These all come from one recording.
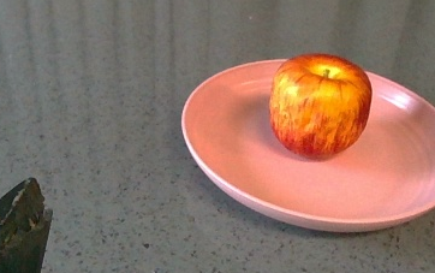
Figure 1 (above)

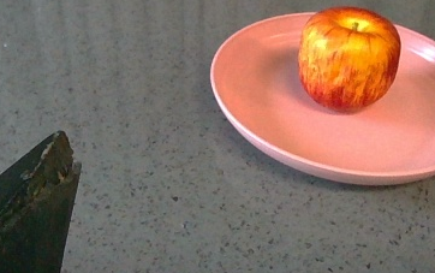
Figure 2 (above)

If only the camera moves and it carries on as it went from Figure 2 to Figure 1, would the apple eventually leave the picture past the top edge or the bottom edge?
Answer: the bottom edge
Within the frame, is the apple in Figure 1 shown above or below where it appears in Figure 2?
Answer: below
